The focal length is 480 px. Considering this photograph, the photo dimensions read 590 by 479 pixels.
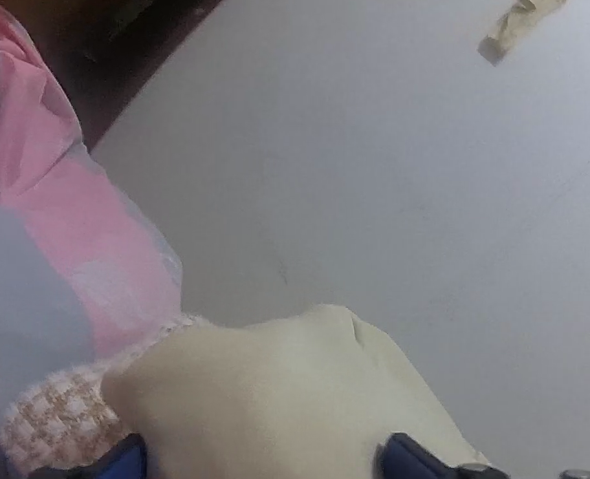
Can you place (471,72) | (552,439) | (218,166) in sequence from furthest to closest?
(218,166) → (471,72) → (552,439)

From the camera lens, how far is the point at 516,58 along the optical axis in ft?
3.60

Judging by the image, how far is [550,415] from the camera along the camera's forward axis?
0.91m

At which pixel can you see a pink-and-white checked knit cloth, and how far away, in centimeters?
(56, 418), 17.2 centimeters

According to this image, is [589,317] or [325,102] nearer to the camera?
[589,317]

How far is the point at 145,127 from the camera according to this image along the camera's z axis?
5.031 feet

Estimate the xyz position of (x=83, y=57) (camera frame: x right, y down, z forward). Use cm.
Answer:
(-88.2, -82.1, 184.1)

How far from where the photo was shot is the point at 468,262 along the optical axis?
3.471 ft

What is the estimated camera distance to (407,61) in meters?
1.22

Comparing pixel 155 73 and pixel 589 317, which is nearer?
pixel 589 317

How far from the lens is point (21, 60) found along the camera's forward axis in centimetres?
33.8

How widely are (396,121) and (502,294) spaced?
0.50 metres

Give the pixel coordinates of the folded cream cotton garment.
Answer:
[276,425]

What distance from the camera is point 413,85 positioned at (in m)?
1.20

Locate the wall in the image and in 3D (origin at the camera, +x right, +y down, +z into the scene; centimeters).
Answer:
(457,147), at (39.4, -23.6, 112.0)

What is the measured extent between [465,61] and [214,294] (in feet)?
3.04

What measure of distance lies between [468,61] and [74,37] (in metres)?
1.68

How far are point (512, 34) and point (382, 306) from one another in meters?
0.80

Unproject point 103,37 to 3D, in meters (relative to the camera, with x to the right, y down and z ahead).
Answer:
(-0.763, -0.872, 1.776)

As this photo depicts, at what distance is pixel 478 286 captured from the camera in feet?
3.40
